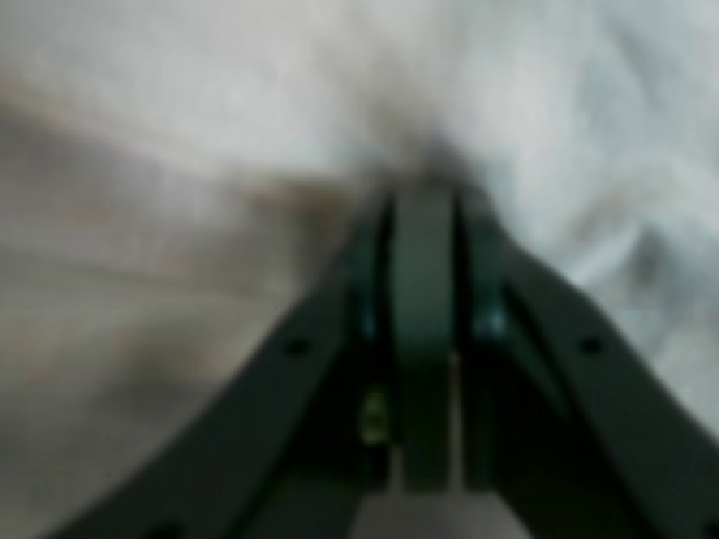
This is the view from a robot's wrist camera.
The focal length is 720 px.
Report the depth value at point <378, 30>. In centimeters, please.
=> Close to 11.8 cm.
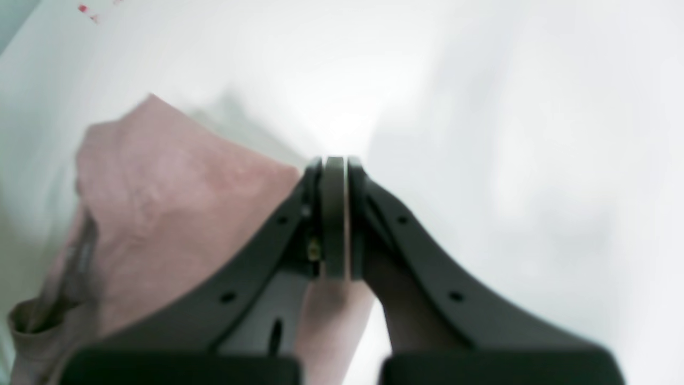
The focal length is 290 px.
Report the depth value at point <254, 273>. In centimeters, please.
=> Close to 6.5 cm.
